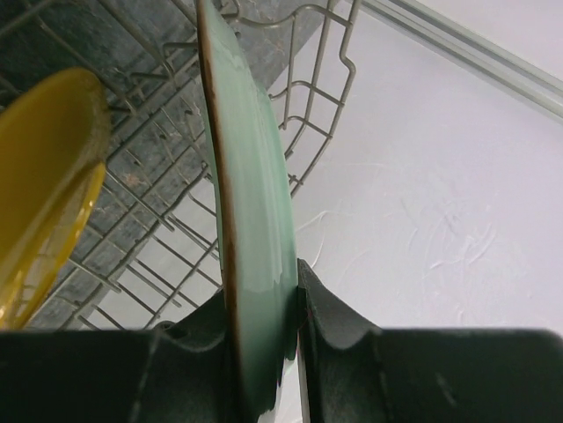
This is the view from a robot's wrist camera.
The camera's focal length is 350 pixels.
| the spot at pixel (269, 224) or the spot at pixel (482, 397) farther away | The spot at pixel (269, 224) |
| sensor-to-spot at pixel (522, 201) distance | 43.1 cm |
| the spot at pixel (379, 44) depth (from camera) | 47.7 cm |
| far object the spot at pixel (318, 198) vs the spot at pixel (188, 166) | The spot at pixel (318, 198) |
| camera depth of the spot at pixel (492, 179) | 43.8 cm |
| point-to-point distance the spot at pixel (318, 198)–the spot at pixel (379, 44) | 23.8 cm |
| measured distance the spot at pixel (188, 166) to the spot at pixel (522, 201) | 40.9 cm |
